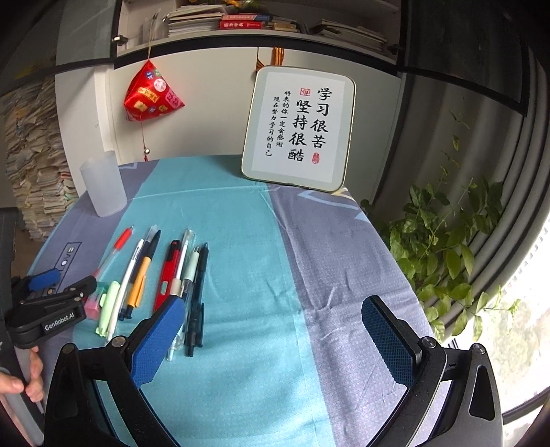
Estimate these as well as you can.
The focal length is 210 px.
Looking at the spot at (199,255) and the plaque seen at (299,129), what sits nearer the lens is the spot at (199,255).
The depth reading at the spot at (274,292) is 21.2 cm.
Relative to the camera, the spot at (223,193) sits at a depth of 34.6 cm.
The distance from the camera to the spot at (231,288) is 21.3 cm.
